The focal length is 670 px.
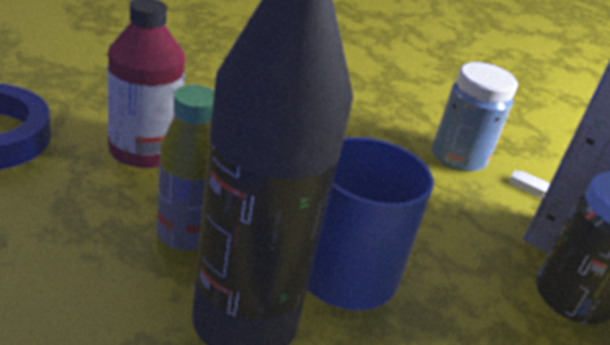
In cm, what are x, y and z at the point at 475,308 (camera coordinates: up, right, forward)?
(-10.7, 13.2, 52.3)

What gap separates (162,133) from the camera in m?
0.586

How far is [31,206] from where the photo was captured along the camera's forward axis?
0.531 meters

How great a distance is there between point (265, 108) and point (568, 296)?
312 mm

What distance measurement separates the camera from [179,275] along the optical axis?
1.627 feet

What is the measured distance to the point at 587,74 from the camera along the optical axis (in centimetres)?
95.9

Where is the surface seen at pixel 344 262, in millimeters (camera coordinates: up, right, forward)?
(-64, 27, 474)

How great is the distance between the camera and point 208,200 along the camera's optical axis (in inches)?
15.43

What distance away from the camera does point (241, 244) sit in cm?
38.6

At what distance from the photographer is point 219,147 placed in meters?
0.365

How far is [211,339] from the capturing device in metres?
0.439
